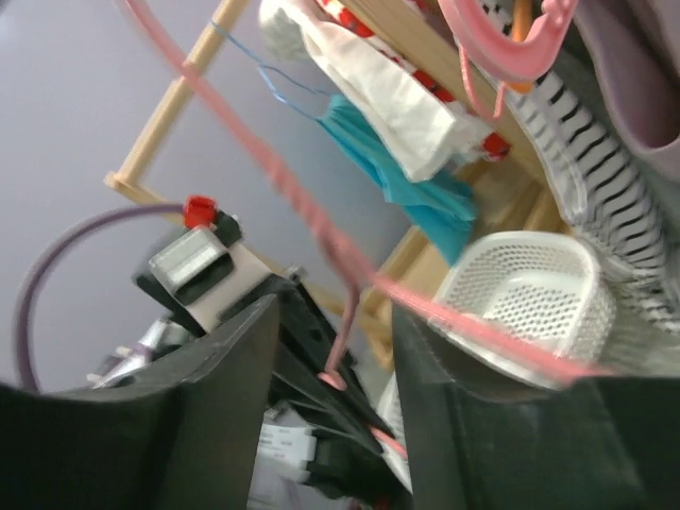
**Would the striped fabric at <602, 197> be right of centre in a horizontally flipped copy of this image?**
no

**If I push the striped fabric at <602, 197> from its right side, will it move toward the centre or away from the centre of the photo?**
toward the centre

